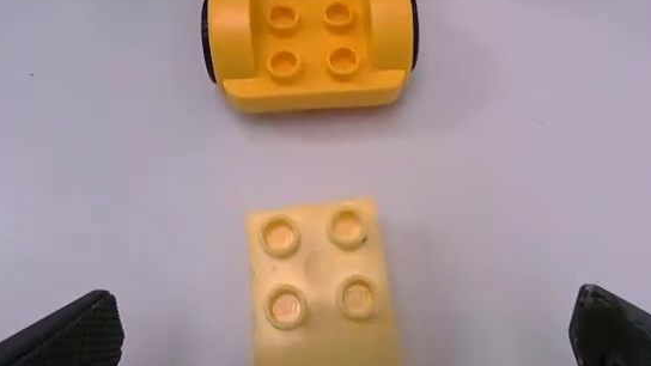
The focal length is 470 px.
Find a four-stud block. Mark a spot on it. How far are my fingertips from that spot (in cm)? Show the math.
Where the fingertips would meet: pixel (344, 315), depth ≈ 9.5 cm
Four-stud block: pixel (323, 312), depth ≈ 10.5 cm
Ahead = object depth − fingertip depth = 10.5 − 9.5 = 1.0 cm
Right of the fingertips ≈ -0.5 cm
Down from the fingertips ≈ 0.3 cm
Total distance = √(ahead² + right² + down²) = √(1.0² + (-0.5)² + 0.3²) = 1.2 cm
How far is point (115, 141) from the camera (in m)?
0.14
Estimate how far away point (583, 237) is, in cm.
13.4
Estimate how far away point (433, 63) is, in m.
0.16
